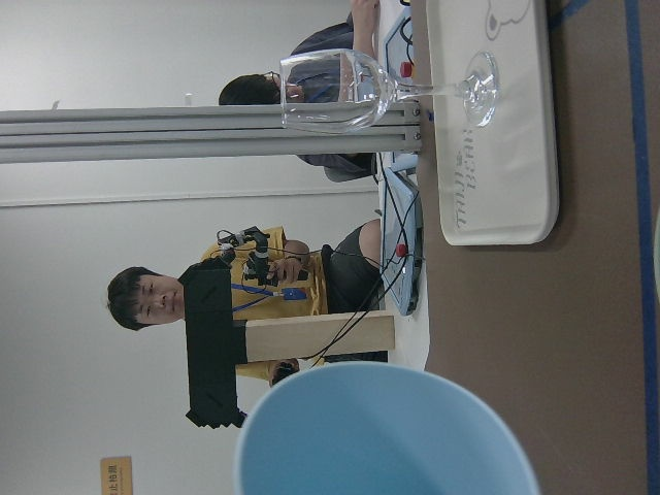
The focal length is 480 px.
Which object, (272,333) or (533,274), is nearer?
(533,274)

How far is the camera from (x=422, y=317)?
1.038 meters

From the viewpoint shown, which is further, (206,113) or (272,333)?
(272,333)

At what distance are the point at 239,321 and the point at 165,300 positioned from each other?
1.617 feet

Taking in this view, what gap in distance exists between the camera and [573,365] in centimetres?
35.9

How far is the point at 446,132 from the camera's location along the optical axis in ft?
1.842

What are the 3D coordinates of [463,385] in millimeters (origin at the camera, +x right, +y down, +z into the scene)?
(158, 160, 569)

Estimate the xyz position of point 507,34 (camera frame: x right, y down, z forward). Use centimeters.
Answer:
(15.4, -18.7, 41.5)

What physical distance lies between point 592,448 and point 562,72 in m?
0.272

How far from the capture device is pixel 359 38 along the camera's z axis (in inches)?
51.06

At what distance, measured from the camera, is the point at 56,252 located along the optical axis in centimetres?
245.7

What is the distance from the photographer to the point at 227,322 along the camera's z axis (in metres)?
1.241

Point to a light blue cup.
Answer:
(386,433)

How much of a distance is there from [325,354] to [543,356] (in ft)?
3.040

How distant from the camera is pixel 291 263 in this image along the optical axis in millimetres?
1497

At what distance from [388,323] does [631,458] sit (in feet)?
3.240

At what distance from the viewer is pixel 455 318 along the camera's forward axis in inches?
22.97
